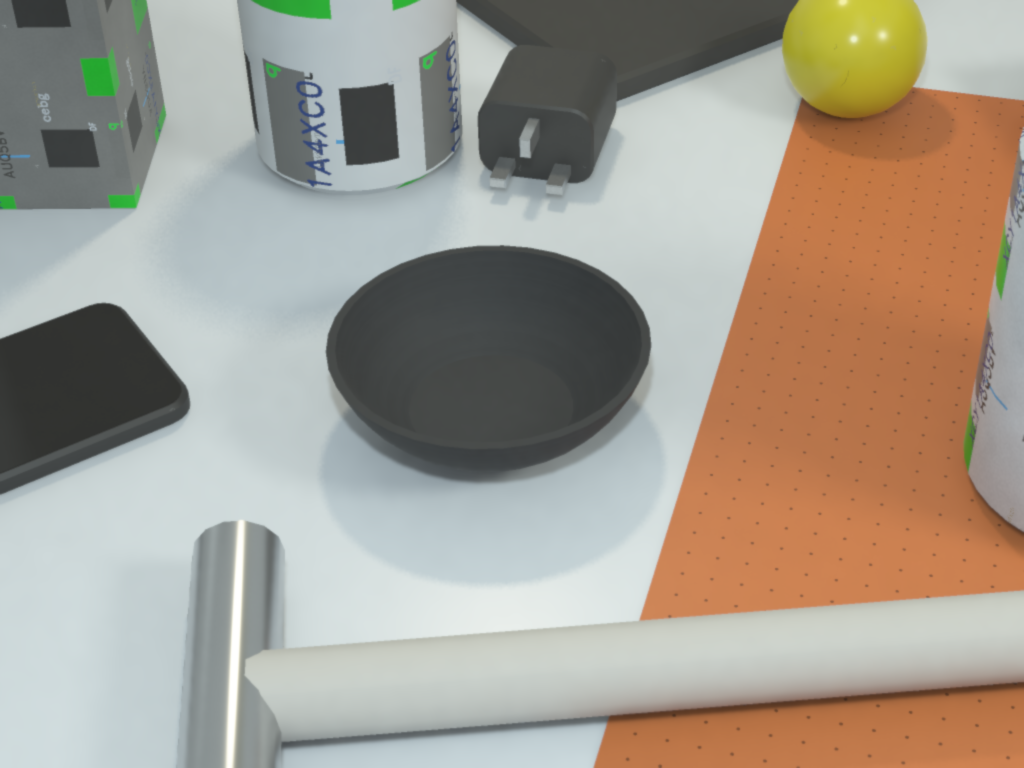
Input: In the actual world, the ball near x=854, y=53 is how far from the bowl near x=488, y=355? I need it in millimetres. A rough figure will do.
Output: 197 millimeters
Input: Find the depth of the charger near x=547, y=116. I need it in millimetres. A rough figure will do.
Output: 671 millimeters
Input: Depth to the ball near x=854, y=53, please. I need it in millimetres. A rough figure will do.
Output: 680 millimeters
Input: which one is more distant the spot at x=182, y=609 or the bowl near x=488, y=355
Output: the bowl near x=488, y=355
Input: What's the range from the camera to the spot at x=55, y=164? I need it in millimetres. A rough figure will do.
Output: 669 millimeters
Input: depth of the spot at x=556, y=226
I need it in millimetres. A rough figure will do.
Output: 667 millimeters
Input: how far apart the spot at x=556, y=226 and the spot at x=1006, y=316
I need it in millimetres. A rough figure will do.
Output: 208 millimeters
